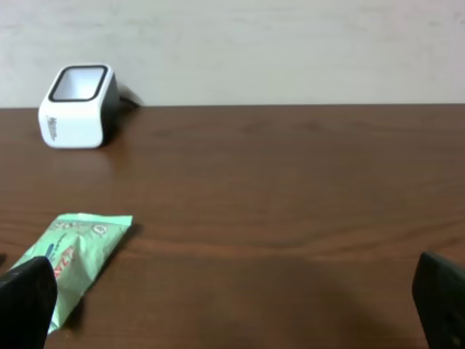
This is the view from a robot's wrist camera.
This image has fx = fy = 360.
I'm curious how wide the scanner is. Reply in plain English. Around 112 mm, I'd say.
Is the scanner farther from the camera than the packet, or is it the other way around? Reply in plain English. The scanner is the more distant one.
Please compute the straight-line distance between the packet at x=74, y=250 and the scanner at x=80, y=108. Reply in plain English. I'd say 235 mm.
